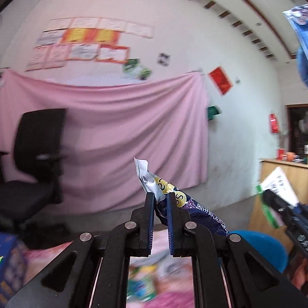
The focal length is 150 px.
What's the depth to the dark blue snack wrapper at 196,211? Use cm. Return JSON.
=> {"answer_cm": 12.2}
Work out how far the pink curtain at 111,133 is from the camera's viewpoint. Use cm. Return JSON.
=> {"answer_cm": 102.4}
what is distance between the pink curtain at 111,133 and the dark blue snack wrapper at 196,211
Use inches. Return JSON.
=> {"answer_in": 38.9}
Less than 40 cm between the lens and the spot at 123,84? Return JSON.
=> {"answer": false}
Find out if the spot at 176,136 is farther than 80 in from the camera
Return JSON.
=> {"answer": false}
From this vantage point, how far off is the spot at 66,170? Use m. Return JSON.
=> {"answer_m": 0.887}
